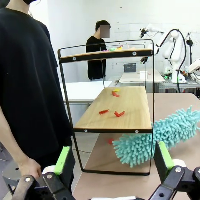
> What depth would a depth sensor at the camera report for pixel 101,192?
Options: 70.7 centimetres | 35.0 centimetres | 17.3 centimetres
35.0 centimetres
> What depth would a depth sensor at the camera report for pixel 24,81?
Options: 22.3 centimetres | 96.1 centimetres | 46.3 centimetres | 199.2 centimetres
46.3 centimetres
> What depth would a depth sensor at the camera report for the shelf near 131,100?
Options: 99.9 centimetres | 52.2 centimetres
52.2 centimetres
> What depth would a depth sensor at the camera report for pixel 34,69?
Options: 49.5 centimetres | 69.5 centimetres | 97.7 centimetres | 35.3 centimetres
49.5 centimetres
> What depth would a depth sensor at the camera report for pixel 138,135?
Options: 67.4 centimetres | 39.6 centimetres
39.6 centimetres
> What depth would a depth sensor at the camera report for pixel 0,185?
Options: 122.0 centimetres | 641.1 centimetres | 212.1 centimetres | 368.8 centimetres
122.0 centimetres
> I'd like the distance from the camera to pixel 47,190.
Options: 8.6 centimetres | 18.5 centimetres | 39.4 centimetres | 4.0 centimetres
8.6 centimetres
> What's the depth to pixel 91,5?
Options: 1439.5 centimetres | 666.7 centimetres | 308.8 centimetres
308.8 centimetres
